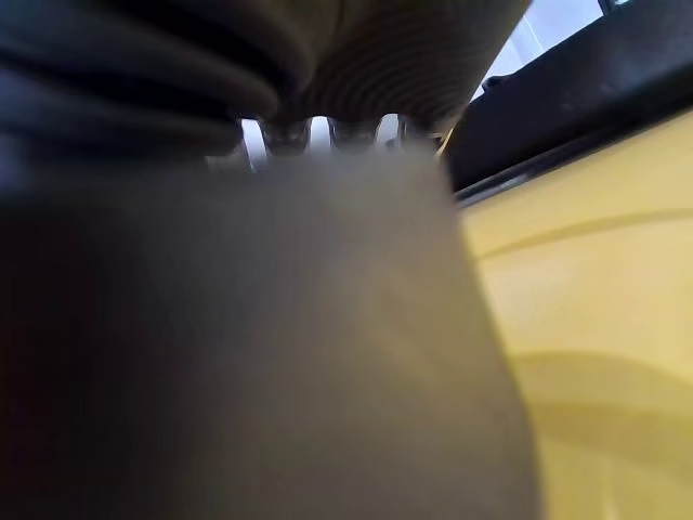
(1) Does the camera see the spot at pixel 674,270 from a shorter distance than the spot at pixel 110,320? Write 1 for yes and 0 for no.
Solution: 0
(2) does the spot at pixel 661,297 exceed 9 cm in distance from the camera
Write 1 for yes and 0 for no.
Solution: 1
(3) When you look at this photo, can you tell me which of the two, the spot at pixel 272,473 or the spot at pixel 638,159, is positioned farther away from the camera that took it?
Solution: the spot at pixel 638,159
(4) Please estimate how far the spot at pixel 674,270 lies from the spot at pixel 388,109.
Solution: roughly 15.0 cm
